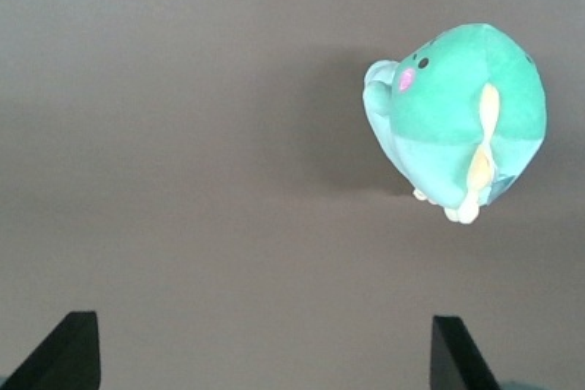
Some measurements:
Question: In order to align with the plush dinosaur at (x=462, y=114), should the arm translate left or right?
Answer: right

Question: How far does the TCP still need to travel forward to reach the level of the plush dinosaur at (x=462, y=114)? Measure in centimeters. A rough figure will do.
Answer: 19 cm

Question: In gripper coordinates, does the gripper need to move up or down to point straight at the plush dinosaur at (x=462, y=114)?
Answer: up

